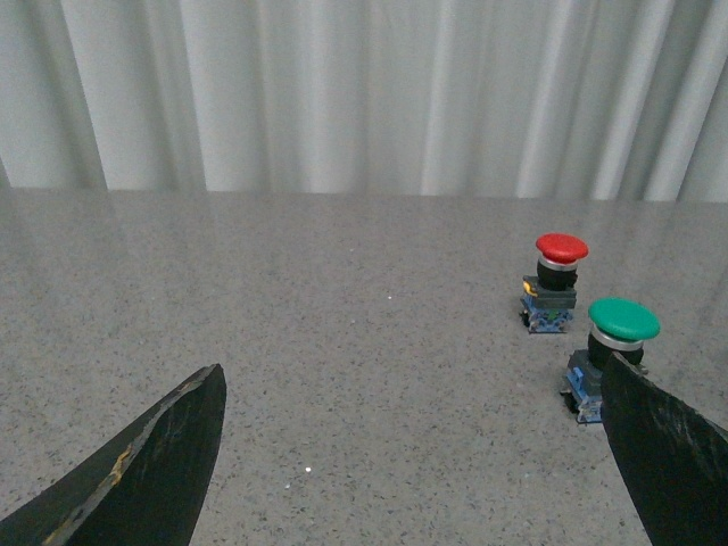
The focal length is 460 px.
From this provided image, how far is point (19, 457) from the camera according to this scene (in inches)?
10.33

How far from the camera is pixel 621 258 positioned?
1.624 feet

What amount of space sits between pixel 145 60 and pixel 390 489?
62.9cm

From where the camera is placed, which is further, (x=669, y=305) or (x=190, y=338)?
(x=669, y=305)

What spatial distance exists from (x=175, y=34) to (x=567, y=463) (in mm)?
645

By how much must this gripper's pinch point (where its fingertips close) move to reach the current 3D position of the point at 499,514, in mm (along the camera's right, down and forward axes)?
(62, 100, 132)

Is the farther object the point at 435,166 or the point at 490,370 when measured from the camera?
the point at 435,166

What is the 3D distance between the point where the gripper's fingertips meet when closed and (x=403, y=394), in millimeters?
217

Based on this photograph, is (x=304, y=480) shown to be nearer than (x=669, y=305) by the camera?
Yes

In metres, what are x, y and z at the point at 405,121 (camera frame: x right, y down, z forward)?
(0.058, -0.220, 0.627)

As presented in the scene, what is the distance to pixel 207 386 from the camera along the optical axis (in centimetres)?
8.8

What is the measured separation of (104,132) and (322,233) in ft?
1.188

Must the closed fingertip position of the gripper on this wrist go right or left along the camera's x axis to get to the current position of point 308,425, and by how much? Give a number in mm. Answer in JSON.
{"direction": "left", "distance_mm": 43}

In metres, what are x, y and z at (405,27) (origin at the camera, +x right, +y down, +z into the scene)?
(0.054, -0.322, 0.577)

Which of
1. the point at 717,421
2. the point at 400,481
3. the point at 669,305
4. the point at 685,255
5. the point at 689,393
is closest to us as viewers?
the point at 400,481

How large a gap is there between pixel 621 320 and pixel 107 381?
0.339m

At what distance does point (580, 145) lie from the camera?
64.5 centimetres

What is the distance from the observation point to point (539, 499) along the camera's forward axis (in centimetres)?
24.2

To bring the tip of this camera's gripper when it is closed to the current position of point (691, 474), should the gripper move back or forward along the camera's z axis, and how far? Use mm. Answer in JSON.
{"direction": "back", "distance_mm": 27}

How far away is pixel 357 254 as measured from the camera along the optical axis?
19.50 inches

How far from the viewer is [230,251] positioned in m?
0.498

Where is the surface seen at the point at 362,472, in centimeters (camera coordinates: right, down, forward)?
(-0.1, 10.9, 25.5)

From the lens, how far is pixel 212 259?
48.2 cm

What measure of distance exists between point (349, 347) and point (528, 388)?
5.24 inches

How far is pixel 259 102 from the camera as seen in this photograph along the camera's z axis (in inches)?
24.68

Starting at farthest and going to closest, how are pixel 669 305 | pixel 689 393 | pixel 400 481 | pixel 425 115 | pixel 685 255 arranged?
pixel 425 115, pixel 685 255, pixel 669 305, pixel 689 393, pixel 400 481

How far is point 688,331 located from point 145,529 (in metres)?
0.435
